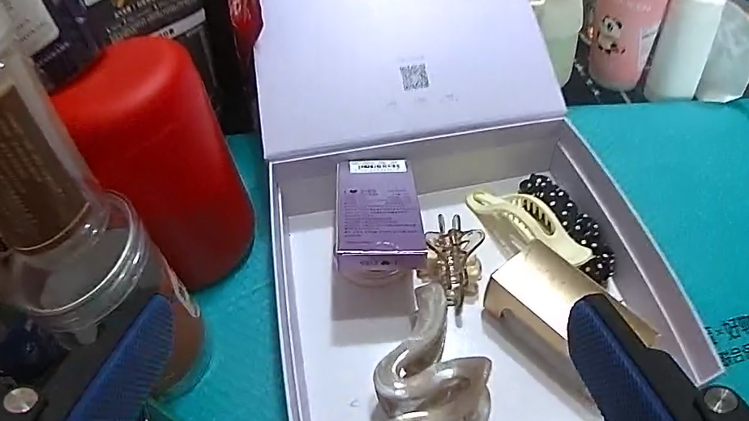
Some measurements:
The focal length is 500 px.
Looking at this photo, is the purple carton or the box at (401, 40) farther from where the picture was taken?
The farther one is the box.
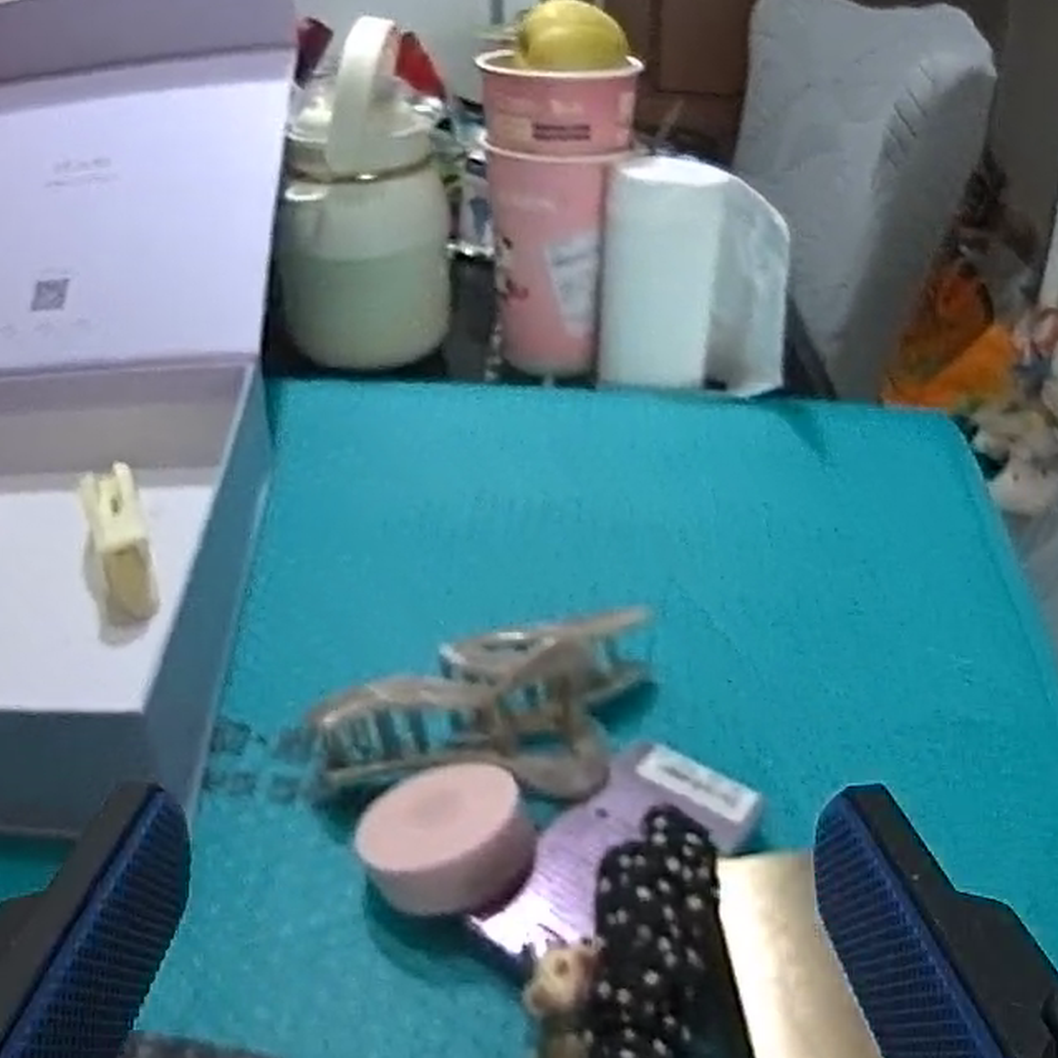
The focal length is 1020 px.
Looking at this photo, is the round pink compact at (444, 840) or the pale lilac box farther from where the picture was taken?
The farther one is the pale lilac box.
